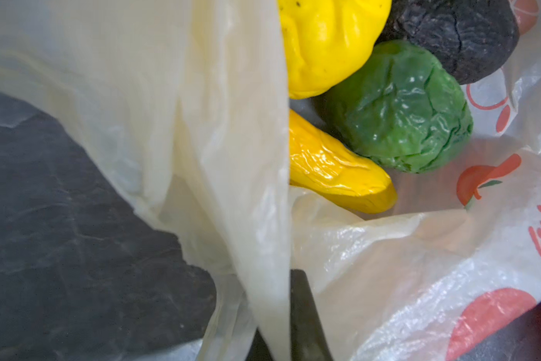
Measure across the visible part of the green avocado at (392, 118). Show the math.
Real size ≈ 5.1 cm
Edge pixels: (354, 151), (448, 73)
Size in the image = √((448 − 354)² + (151 − 73)²) = 122 px
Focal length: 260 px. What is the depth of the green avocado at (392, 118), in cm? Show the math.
Distance = focal length × real size ÷ size in the image = 260 × 5.1 ÷ 122 = 10.9 cm
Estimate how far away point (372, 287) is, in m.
0.094
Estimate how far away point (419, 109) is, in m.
0.107
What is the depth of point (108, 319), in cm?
10.6
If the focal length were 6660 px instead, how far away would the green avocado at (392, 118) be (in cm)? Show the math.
Distance = focal length × real size ÷ size in the image = 6660 × 5.1 ÷ 122 = 278.4 cm
